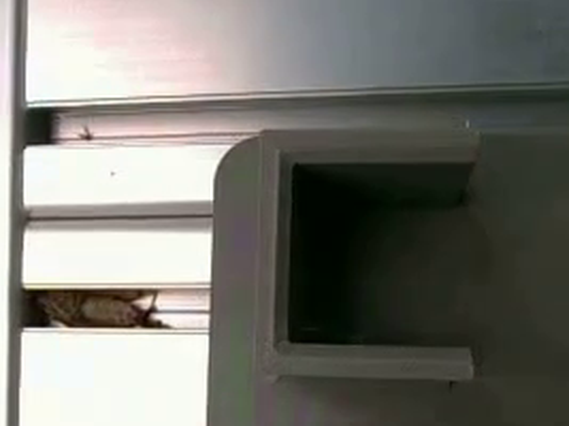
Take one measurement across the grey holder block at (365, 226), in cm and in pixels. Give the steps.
True span ≈ 3.9 cm
Edge pixels: (365, 130), (365, 378)
Apparent span = 378 - 130 = 248 px
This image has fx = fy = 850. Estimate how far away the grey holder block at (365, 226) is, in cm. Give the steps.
Depth = focal length * true span / apparent span = 850 * 3.9 / 248 = 13.4 cm
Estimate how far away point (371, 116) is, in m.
0.168
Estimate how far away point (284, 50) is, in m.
0.174
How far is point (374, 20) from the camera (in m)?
0.169
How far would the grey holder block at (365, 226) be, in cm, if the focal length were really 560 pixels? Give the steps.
Depth = focal length * true span / apparent span = 560 * 3.9 / 248 = 8.8 cm
